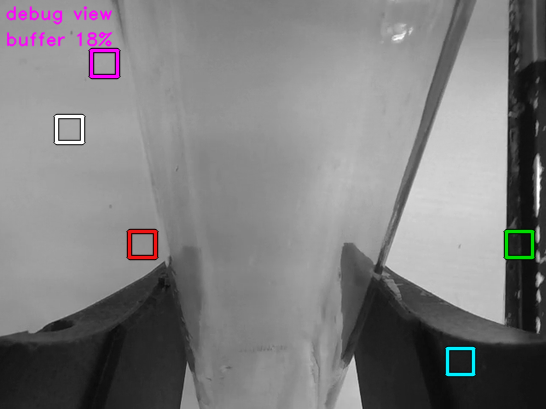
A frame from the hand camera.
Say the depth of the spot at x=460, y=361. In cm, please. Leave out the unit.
5.2

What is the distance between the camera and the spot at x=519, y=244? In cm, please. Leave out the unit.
27.9

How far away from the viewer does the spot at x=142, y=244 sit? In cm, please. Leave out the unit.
28.9

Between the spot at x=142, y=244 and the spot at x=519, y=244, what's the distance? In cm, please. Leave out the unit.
29.2

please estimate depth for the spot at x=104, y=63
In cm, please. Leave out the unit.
30.6

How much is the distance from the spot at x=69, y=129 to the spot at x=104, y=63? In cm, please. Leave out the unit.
6.2

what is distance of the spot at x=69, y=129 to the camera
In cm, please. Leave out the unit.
30.2

